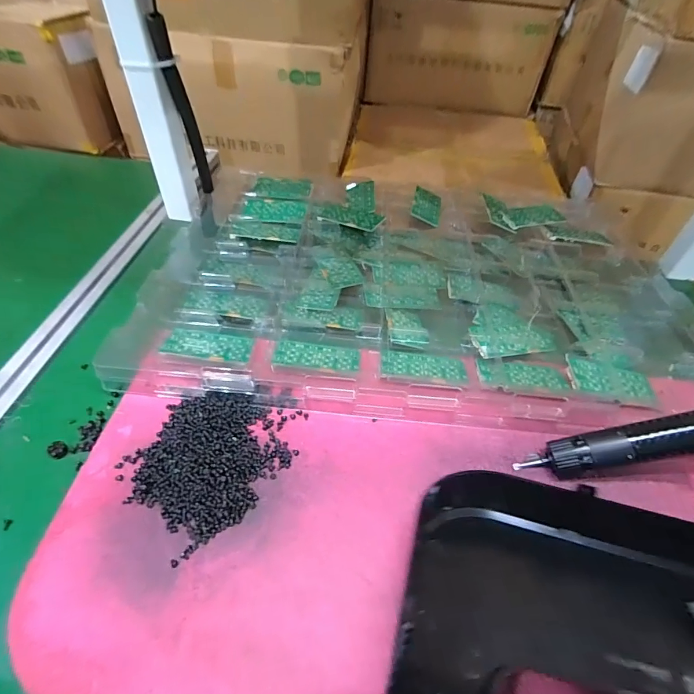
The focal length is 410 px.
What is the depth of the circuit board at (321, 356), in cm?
44.7
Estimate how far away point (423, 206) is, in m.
0.648
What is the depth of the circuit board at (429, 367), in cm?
44.7
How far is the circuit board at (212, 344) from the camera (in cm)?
44.5
